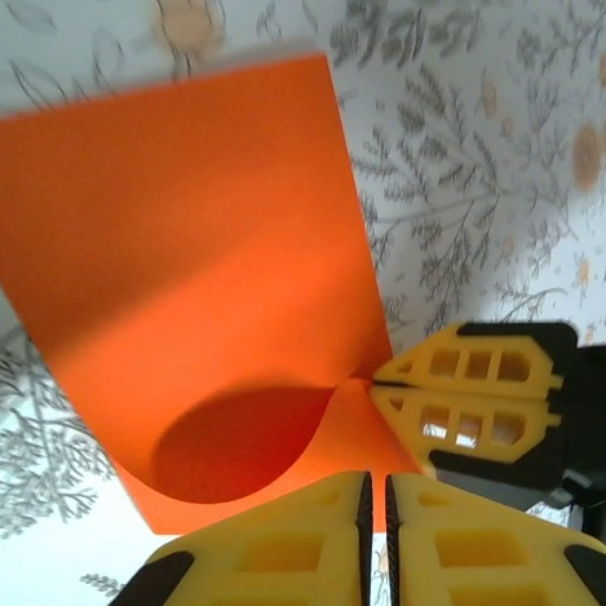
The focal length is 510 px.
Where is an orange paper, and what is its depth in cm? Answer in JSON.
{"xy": [168, 233], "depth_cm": 12.4}
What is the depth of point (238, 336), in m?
0.14
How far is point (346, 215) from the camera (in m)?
0.17
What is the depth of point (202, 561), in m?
0.06
